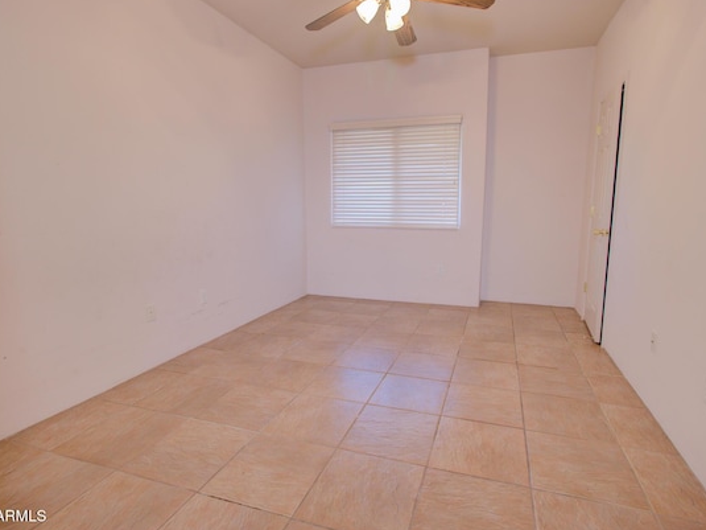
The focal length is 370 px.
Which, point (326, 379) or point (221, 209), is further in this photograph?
point (221, 209)

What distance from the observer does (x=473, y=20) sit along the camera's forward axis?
124 inches

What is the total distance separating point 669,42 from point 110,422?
373 centimetres

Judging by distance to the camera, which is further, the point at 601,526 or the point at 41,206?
the point at 41,206

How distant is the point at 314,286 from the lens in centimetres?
489

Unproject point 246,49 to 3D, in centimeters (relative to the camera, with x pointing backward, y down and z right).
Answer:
(-355, -203, -100)

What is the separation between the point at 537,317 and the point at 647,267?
171cm

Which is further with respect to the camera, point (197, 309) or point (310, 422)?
point (197, 309)

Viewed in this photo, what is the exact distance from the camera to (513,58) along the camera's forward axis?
3937 mm

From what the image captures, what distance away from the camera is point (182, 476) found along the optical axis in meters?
1.68

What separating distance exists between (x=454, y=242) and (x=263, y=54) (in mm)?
2825

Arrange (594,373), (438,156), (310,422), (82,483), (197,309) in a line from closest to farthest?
(82,483), (310,422), (594,373), (197,309), (438,156)

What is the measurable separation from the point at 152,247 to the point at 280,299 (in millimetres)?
1793

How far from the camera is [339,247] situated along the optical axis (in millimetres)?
4703

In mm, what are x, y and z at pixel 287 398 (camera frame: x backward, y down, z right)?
(-2309, 820, -398)

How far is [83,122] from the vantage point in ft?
7.38

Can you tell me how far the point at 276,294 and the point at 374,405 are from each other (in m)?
2.33

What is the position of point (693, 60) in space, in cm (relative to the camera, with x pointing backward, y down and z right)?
(-168, -99, 165)

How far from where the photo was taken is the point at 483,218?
4214mm

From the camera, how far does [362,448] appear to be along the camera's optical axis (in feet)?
5.97

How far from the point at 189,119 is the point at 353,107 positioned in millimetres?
2055

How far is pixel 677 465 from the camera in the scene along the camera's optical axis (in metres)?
1.60

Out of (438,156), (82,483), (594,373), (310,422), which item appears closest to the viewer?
(82,483)
